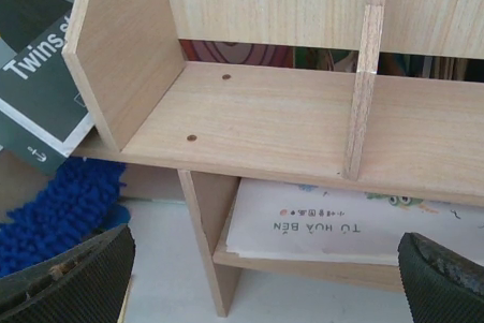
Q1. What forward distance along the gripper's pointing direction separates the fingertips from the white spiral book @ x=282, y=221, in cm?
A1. 16.5 cm

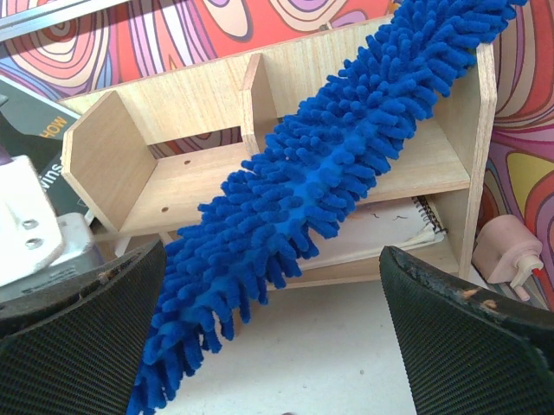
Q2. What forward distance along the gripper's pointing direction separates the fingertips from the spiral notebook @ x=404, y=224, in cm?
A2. 17.8 cm

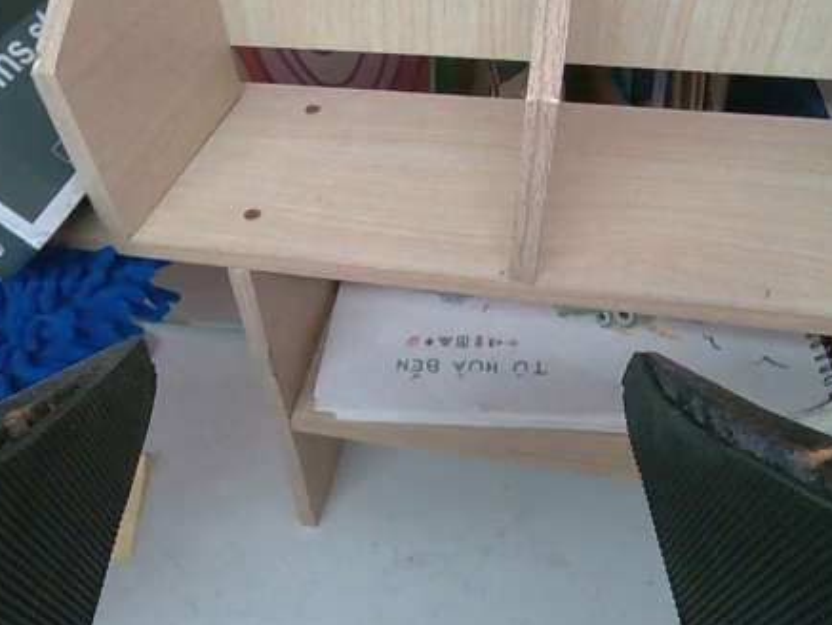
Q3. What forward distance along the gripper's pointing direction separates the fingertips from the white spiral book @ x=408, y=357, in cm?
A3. 16.0 cm

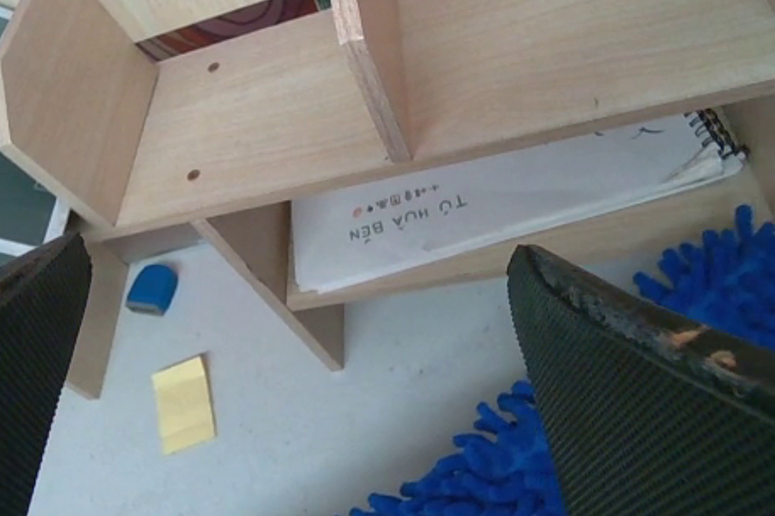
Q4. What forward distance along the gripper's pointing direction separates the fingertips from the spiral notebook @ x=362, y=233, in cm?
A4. 19.2 cm

